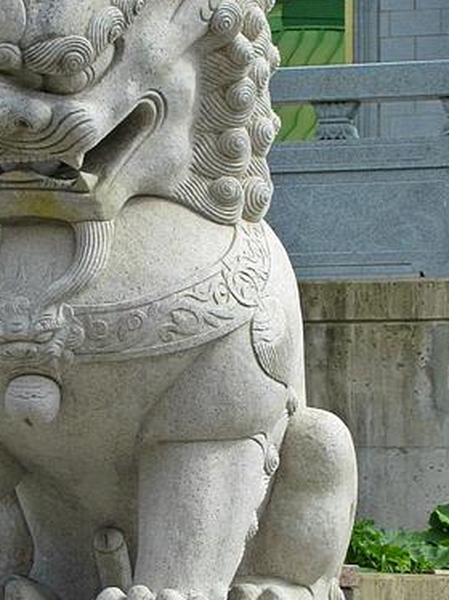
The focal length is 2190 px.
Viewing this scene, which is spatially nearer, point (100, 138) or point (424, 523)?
point (100, 138)

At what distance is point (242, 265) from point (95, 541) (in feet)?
2.52

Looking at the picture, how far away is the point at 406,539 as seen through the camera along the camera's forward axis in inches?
447

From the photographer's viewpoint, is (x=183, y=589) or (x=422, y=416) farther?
(x=422, y=416)

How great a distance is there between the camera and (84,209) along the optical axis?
15.8ft

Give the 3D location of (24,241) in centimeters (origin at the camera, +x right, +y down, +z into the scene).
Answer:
(-45, -13, 490)

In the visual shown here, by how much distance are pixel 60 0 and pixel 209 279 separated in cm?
70

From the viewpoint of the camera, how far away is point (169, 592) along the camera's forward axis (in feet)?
15.3

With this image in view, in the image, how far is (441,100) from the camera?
1212 centimetres

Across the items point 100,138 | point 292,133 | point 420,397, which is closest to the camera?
point 100,138

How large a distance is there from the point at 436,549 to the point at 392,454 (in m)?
0.60

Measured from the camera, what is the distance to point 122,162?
4860 millimetres

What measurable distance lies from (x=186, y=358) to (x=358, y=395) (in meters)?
6.86

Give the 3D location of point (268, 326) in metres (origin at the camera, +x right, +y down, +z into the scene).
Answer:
(0.10, 0.06, 4.96)

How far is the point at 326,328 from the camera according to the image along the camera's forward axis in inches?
461

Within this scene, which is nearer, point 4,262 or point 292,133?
point 4,262

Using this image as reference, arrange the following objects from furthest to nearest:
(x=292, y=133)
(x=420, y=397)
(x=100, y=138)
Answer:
(x=292, y=133), (x=420, y=397), (x=100, y=138)

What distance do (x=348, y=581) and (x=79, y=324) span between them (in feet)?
13.2

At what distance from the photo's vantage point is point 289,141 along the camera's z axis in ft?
39.6

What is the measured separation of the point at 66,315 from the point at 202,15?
2.49 ft

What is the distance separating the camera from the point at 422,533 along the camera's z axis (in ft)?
37.8

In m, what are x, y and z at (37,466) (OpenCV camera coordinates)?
(-0.43, 0.38, 5.06)

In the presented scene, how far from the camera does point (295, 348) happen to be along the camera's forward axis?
5144 mm
